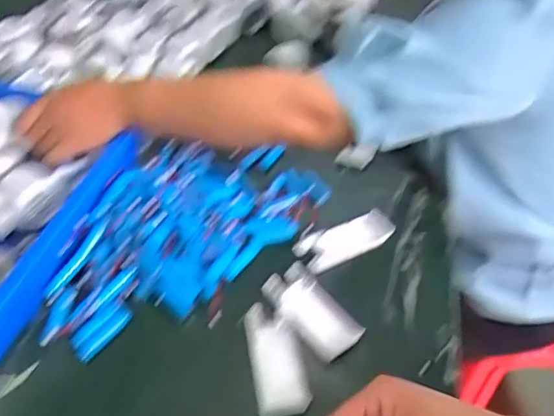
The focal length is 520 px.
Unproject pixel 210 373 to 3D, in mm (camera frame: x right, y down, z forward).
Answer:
(-64, 159, 499)

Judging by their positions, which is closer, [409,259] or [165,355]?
[165,355]

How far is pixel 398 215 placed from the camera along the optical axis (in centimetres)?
62.1

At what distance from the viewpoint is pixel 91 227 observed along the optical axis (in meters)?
0.554

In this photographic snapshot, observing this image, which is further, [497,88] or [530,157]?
[530,157]

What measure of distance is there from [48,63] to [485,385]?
3.083 feet

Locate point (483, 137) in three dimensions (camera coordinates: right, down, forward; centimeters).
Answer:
(22.4, -7.7, 56.3)

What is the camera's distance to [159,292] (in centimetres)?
51.7

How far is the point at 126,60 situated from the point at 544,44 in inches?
23.22

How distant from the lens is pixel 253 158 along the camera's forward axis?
640 mm

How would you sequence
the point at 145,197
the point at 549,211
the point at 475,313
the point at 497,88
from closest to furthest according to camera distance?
the point at 497,88 < the point at 145,197 < the point at 549,211 < the point at 475,313

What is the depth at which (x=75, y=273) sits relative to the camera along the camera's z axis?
20.81 inches

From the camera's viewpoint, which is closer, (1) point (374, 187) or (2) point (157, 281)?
(2) point (157, 281)

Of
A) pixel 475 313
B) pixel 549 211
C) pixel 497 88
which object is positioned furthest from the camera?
pixel 475 313

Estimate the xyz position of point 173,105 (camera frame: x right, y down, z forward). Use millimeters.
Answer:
(-113, -112, 562)

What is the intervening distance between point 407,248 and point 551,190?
192 mm

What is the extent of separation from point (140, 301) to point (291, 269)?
157mm

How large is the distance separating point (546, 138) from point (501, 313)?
275 mm

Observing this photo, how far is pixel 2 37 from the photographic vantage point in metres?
0.870

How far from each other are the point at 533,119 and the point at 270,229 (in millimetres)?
303

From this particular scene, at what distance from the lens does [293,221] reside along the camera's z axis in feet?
1.959

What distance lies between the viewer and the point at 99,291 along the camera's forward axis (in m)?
0.498

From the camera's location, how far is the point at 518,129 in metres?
0.551
